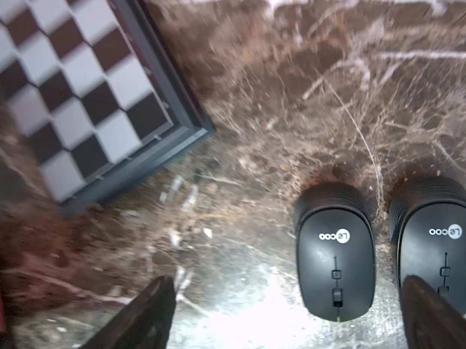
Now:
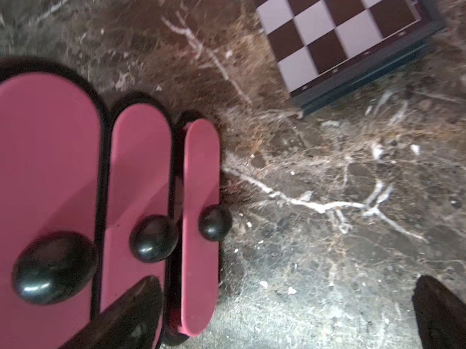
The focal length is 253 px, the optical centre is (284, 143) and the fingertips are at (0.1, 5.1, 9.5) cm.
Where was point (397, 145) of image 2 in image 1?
[192, 230]
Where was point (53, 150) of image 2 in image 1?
out of view
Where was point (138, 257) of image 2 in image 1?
out of view
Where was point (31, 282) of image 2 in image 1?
out of view
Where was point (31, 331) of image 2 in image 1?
out of view
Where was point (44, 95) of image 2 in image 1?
out of view
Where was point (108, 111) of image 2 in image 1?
out of view
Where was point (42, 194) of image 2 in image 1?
out of view
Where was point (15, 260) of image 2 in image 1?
out of view
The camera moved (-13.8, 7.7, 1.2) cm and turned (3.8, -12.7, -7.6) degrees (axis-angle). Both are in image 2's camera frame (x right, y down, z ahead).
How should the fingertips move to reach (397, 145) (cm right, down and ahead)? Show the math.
Same point in image 1: (192, 230)
Lens distortion: small
Corrected for the turn = (192, 230) rotated by (-3.8, 12.7, 7.6) degrees = (239, 235)
Parallax in x = 239 − 397 = -158 px
Pixels from centre = 239 − 284 = -45 px
Depth = (focal length × move right − pixels from centre × move ahead) / parallax = (253 × (-13.8) − (-45) × 1.2) / (-158) = (-3491.4 − (-54)) / (-158) = -3437.4 / (-158) = 21.8 cm
Right of the camera = (x − centre x) × depth / focal length = (397 − 284) × 21.8 / 253 = 9.7 cm
Down from the camera = (y − centre y) × depth / focal length = (145 − 143) × 21.8 / 253 = 0.2 cm
Offset = (right, down, depth) − fingertips = (9.7, 0.2, 21.8) − (0.1, 5.1, 9.5) = (9.6, -4.9, 12.3) cm
Would the fingertips close on that exact spot? no
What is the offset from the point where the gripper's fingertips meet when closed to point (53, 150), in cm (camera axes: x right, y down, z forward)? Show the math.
Same point in image 1: out of view, so can't triangulate
Depth ≈ 13.1 cm
Right of the camera = (x − centre x) × depth / focal length = (53 − 284) × 13.1 / 253 = -12.0 cm
Down from the camera = (y − centre y) × depth / focal length = (150 − 143) × 13.1 / 253 = 0.4 cm
Offset = (right, down, depth) − fingertips = (-12.0, 0.4, 13.1) − (0.1, 5.1, 9.5) = (-12.1, -4.7, 3.6) cm
Would the fingertips close on that exact spot? no
